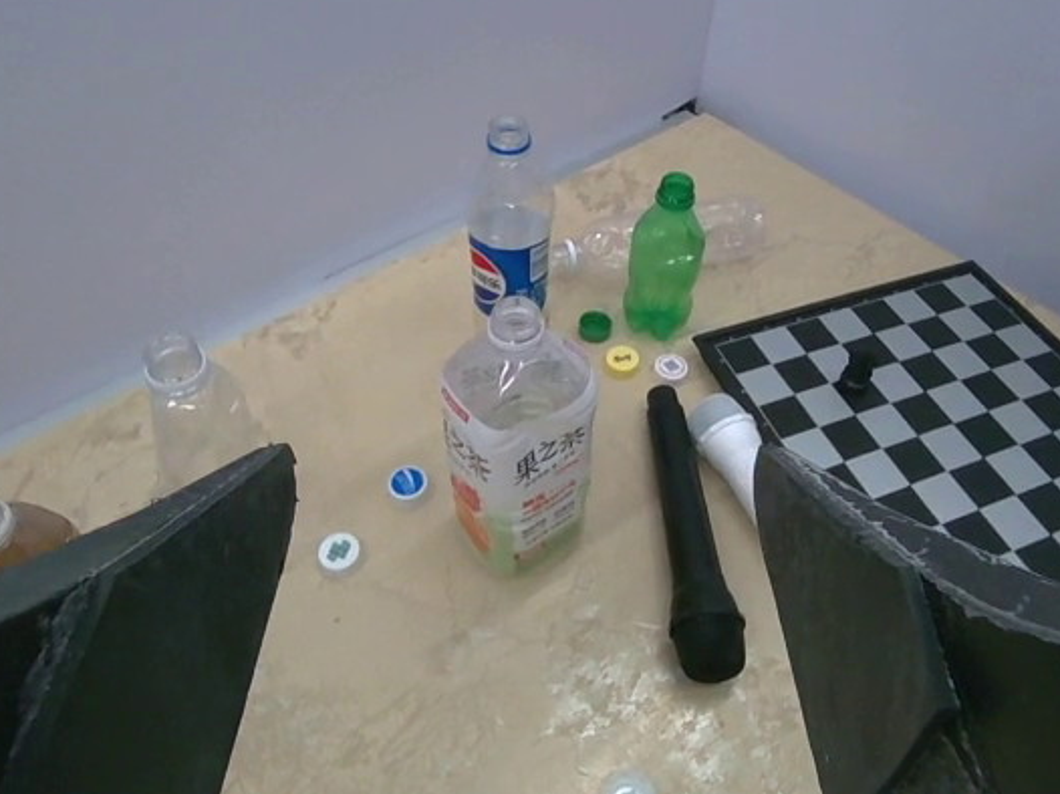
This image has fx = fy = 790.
[INFO] true width of the bottle at pixel (518, 385): 8.6 centimetres
[INFO] real distance the black microphone at pixel (706, 625) to the white cap at pixel (339, 551): 25.7 centimetres
[INFO] the bottle at pixel (518, 385) distance from viewpoint: 43.5 centimetres
